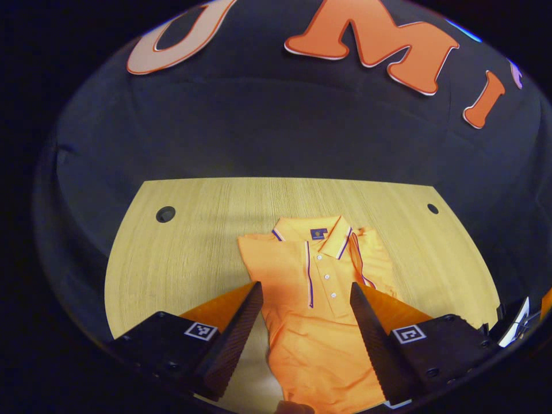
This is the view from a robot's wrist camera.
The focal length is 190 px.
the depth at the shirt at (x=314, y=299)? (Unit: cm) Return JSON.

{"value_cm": 29.2}

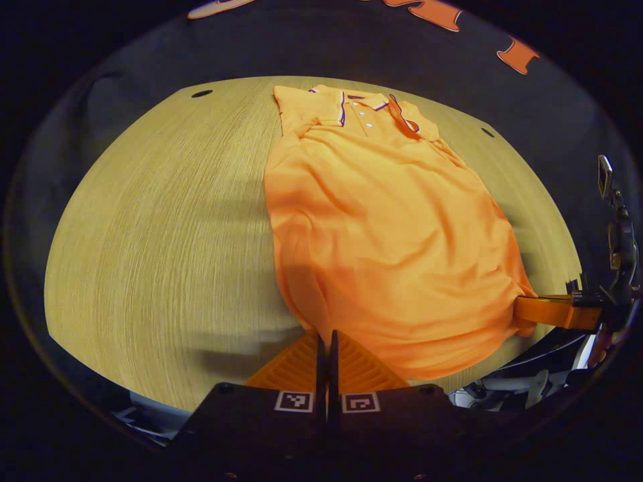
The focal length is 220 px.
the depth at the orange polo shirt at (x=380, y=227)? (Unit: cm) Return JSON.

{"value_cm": 19.7}

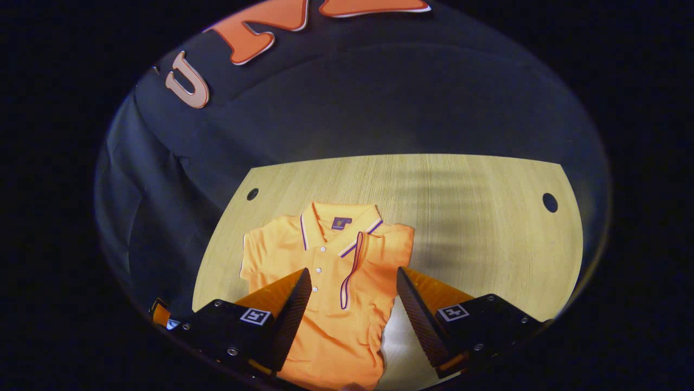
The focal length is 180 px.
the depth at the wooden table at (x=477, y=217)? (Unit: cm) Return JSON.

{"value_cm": 24.4}

